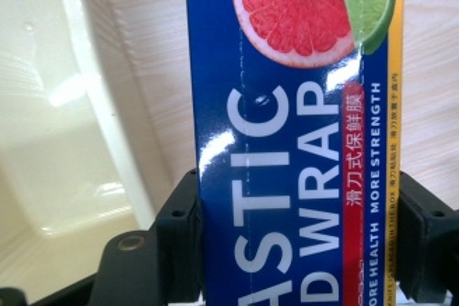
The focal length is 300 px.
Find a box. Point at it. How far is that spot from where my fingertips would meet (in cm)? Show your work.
Where the fingertips would meet: pixel (289, 187), depth: about 11.4 cm
Box: pixel (297, 59), depth: about 7.5 cm
Forward = object depth - fingertip depth = 7.5 - 11.4 = -3.9 cm
Right of the fingertips: about -0.1 cm
Down from the fingertips: about -3.4 cm
Total distance = sqrt(forward^2 + right^2 + down^2) = sqrt((-3.9)^2 + (-0.1)^2 + (-3.4)^2) = 5.2 cm
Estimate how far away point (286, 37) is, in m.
0.074
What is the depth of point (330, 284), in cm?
8.3
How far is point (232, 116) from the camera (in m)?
0.077
